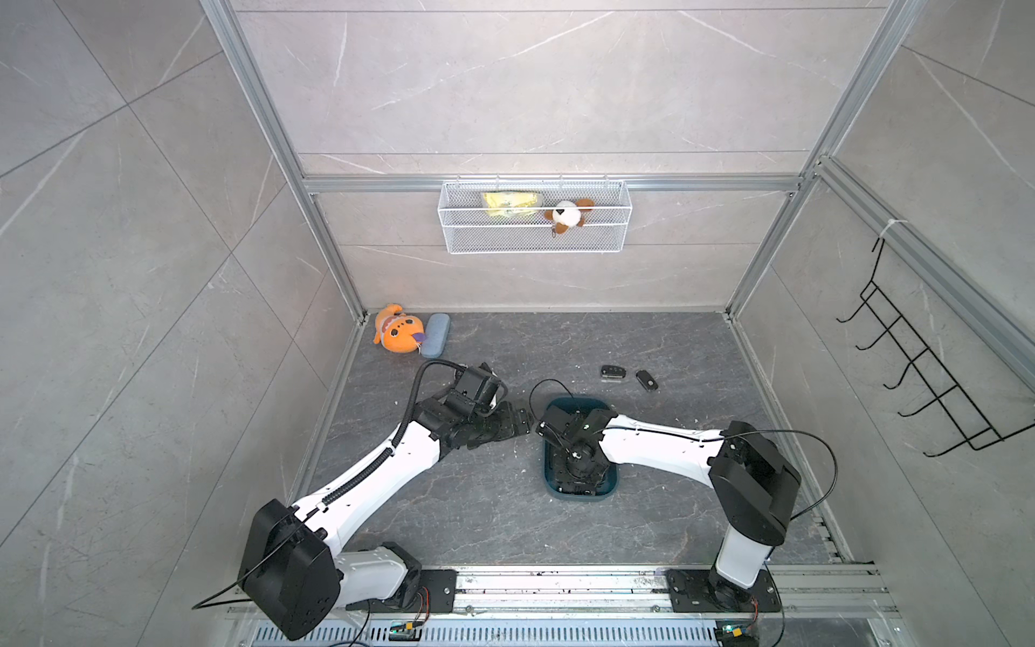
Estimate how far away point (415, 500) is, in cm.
86.9
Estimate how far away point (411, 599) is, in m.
0.721
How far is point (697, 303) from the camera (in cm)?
125.3
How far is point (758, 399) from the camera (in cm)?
103.3
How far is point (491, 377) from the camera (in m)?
0.637
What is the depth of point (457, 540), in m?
0.814
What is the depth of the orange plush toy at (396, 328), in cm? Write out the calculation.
Real span: about 12.7 cm
Edge pixels: (375, 324), (418, 332)
Span in the image = sqrt((418 - 375)^2 + (332 - 324)^2) = 44 px
Focal length: about 390 px
Distance = focal length * real span / span in the image = 390 * 12.7 / 44 = 112.6 cm
